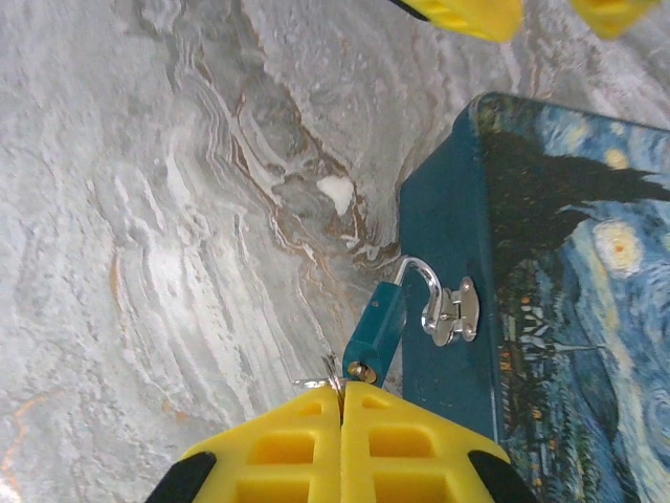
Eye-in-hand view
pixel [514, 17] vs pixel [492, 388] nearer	pixel [492, 388]
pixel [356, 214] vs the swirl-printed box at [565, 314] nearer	the swirl-printed box at [565, 314]
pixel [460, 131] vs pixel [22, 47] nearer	pixel [460, 131]
